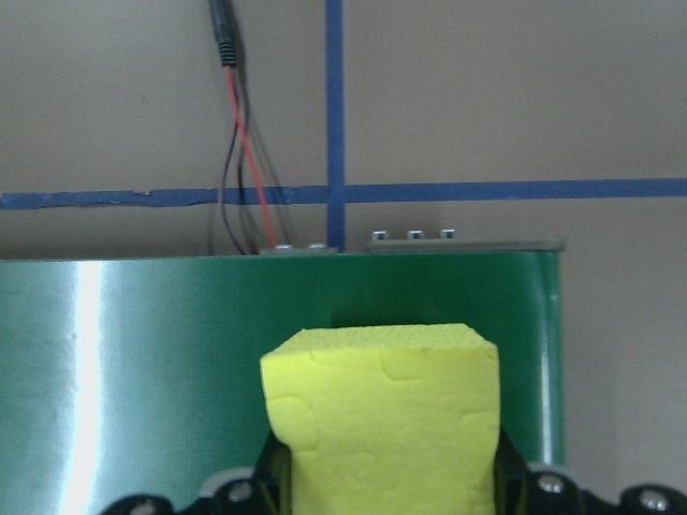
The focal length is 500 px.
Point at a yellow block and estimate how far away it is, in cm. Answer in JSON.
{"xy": [384, 410], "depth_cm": 11.1}
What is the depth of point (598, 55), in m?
0.28
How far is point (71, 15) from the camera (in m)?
0.30
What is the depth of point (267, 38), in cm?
29.2
